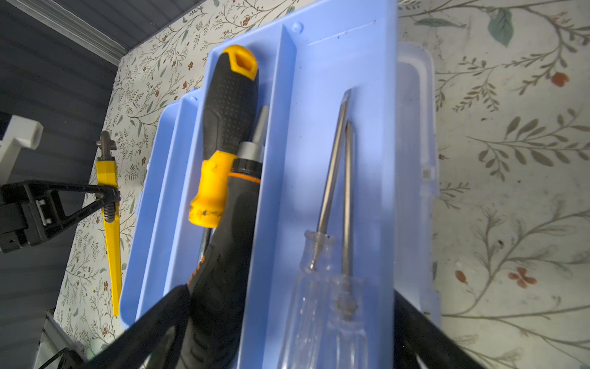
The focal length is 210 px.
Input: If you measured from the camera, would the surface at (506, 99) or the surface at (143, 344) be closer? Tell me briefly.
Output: Going with the surface at (143, 344).
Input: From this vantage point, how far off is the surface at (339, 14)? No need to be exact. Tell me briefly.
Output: Looks like 13cm.
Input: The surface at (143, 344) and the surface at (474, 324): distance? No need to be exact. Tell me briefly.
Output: roughly 20cm
